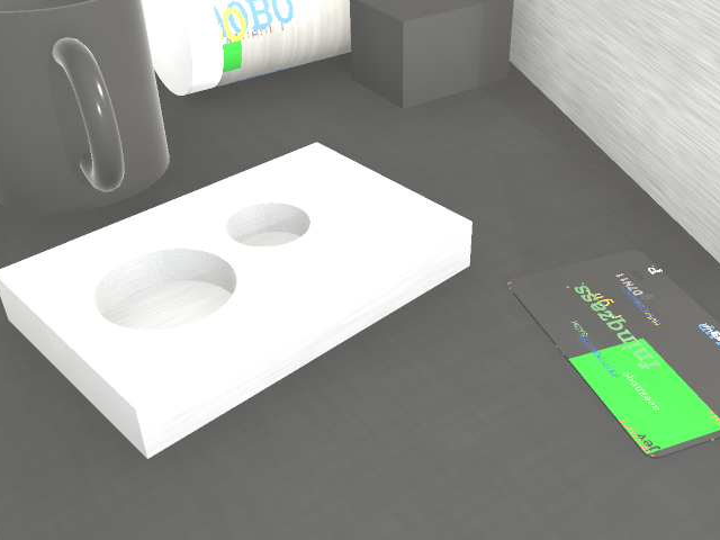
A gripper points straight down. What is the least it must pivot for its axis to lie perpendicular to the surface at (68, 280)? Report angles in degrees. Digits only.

0

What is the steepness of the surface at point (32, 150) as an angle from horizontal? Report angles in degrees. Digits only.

90

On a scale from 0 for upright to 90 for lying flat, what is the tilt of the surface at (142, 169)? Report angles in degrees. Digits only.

0

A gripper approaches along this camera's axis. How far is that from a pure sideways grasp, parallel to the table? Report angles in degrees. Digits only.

35

